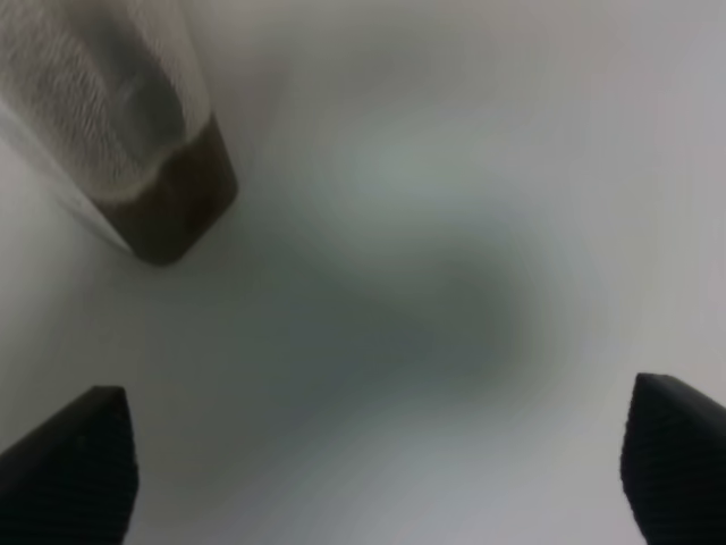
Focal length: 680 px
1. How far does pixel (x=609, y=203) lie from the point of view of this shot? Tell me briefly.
Estimated at 21.4 cm.
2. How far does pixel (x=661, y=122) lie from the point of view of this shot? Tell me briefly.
Estimated at 22.4 cm.
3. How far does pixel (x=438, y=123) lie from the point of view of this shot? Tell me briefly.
Estimated at 22.2 cm.
